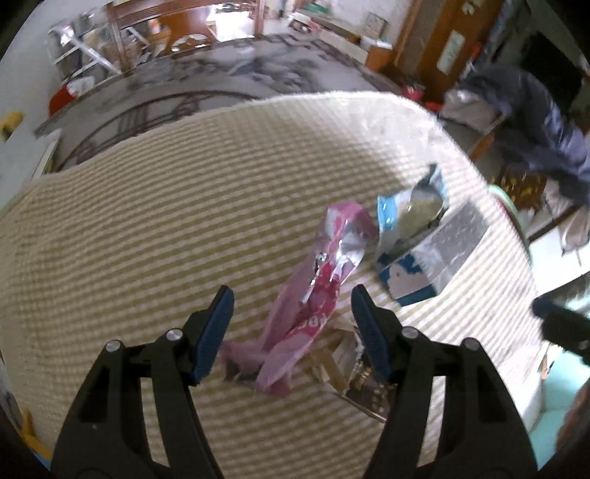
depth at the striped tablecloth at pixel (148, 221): 17.6 centimeters
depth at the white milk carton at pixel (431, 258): 13.2 centimeters
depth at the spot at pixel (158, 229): 17.4 centimeters
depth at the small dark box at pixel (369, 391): 12.2 centimeters
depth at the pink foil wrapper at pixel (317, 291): 13.6 centimeters
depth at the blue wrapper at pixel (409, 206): 15.0 centimeters
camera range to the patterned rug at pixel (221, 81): 29.2 centimeters
